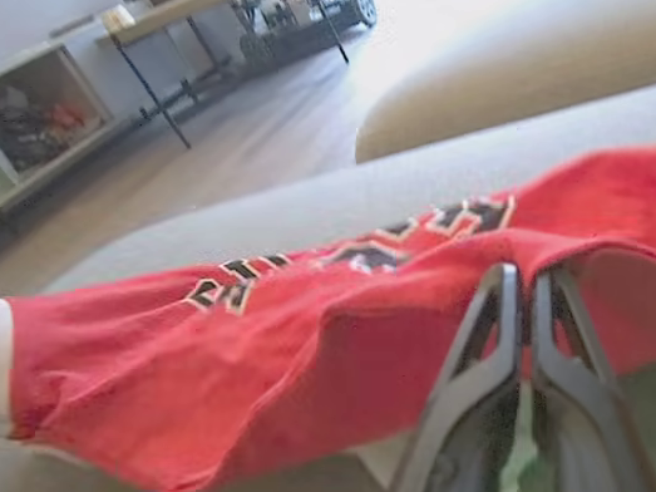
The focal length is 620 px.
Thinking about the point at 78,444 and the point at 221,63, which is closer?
the point at 78,444

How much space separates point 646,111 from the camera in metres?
0.349

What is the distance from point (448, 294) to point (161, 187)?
2.240 m

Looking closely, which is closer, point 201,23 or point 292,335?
point 292,335

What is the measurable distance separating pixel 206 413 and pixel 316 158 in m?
1.634

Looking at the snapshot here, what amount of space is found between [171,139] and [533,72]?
2.356 metres

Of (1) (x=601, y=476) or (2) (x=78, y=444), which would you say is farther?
(2) (x=78, y=444)

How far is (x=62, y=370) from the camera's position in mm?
289

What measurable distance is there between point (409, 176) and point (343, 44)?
277.0cm

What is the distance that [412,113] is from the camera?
2.287 feet

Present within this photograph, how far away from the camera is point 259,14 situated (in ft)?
10.803

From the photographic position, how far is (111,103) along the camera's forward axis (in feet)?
9.167

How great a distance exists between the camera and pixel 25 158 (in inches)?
103.82

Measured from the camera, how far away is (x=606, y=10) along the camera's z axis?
0.612 meters

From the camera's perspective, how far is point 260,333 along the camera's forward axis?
255 mm

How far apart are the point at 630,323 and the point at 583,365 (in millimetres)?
76

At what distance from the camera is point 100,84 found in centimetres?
276.8

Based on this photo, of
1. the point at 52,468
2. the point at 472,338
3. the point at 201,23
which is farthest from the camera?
the point at 201,23

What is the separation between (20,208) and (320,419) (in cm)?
287.0

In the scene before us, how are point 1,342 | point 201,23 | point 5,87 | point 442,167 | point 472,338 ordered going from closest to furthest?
point 472,338, point 1,342, point 442,167, point 5,87, point 201,23

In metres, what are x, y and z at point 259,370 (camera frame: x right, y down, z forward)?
(-0.023, 0.045, 0.243)

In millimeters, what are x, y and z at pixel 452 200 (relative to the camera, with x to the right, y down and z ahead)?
(72, -27, 365)

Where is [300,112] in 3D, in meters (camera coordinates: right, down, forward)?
(-0.091, -0.482, 2.349)
